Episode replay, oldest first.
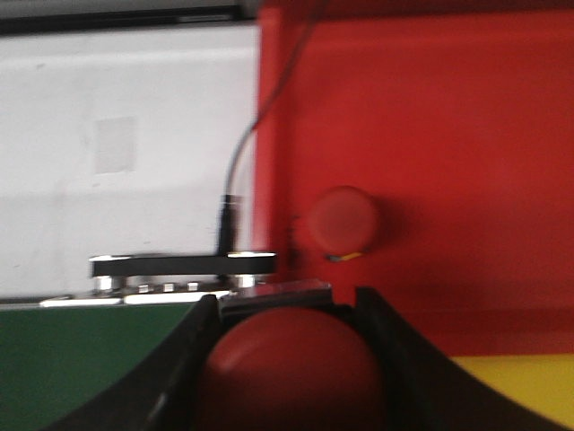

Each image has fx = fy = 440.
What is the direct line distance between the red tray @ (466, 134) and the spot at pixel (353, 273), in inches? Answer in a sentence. The straight-line distance between the red tray @ (466, 134) and the spot at pixel (353, 273) is 4.9 inches.
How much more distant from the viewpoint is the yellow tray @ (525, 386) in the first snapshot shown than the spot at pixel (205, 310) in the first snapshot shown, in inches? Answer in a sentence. The depth gap between the spot at pixel (205, 310) in the first snapshot shown and the farther yellow tray @ (525, 386) in the first snapshot shown is 7.4 inches.
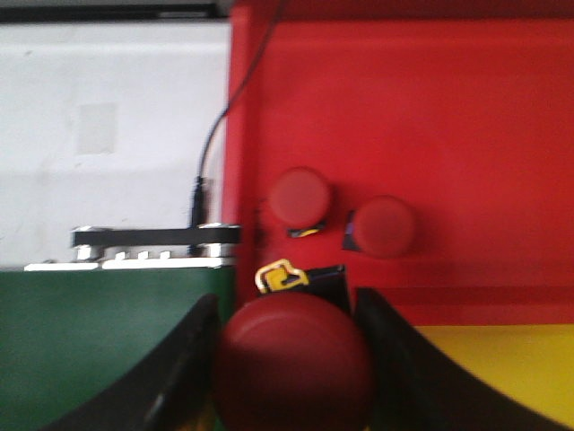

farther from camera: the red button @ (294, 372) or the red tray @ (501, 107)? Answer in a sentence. Of the two, the red button @ (294, 372) and the red tray @ (501, 107), the farther is the red tray.
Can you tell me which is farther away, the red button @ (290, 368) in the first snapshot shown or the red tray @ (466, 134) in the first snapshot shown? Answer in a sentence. Seen from the camera, of the red button @ (290, 368) in the first snapshot shown and the red tray @ (466, 134) in the first snapshot shown the further one is the red tray.
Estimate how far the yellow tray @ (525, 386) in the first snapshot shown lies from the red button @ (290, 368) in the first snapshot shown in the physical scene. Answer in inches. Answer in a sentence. The red button @ (290, 368) in the first snapshot shown and the yellow tray @ (525, 386) in the first snapshot shown are 10.7 inches apart.
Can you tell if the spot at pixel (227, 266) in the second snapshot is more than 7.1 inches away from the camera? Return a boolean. True
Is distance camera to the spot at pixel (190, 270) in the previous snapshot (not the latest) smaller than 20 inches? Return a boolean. True
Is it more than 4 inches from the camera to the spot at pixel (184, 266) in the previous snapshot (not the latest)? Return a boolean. True
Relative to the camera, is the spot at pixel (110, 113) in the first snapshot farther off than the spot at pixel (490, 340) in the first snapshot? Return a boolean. True
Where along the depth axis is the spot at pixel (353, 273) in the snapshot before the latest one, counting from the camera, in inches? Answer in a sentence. The spot at pixel (353, 273) in the snapshot before the latest one has a depth from the camera of 11.9 inches.
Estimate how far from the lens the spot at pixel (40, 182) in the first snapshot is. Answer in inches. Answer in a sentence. The z-distance from the camera to the spot at pixel (40, 182) in the first snapshot is 12.8 inches.
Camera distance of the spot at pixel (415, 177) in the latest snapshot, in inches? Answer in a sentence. The camera is separated from the spot at pixel (415, 177) in the latest snapshot by 13.3 inches.
